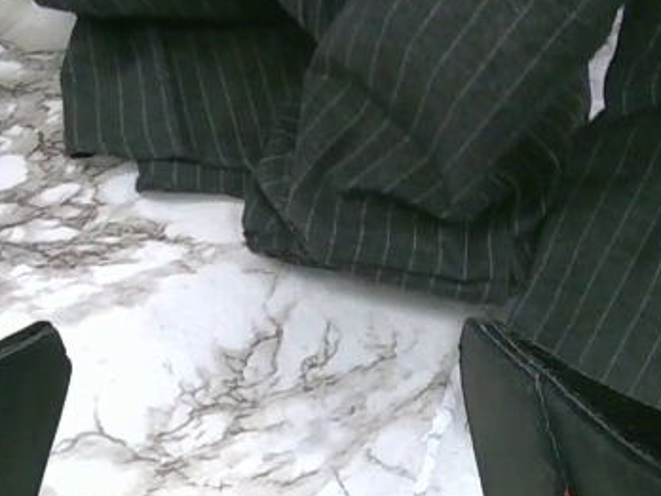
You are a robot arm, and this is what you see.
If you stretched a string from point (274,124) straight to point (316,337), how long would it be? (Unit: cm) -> 10.7 cm
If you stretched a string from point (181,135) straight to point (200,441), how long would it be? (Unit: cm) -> 15.0 cm
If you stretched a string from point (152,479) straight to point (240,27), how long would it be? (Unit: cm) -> 22.6 cm
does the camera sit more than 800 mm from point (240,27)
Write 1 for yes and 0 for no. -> 0
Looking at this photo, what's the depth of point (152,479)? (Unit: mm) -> 330 mm
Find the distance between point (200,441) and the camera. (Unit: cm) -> 33.7 cm
